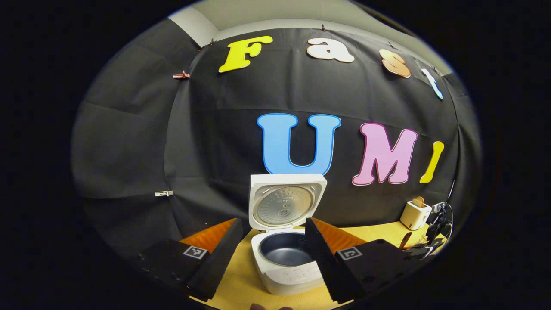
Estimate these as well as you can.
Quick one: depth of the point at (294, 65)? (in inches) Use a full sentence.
In camera coordinates, the point at (294, 65) has a depth of 19.3 in.
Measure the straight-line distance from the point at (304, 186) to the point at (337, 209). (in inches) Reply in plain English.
Straight-line distance, the point at (304, 186) to the point at (337, 209): 13.7 in.
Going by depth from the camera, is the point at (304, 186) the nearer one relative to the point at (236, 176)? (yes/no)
Yes
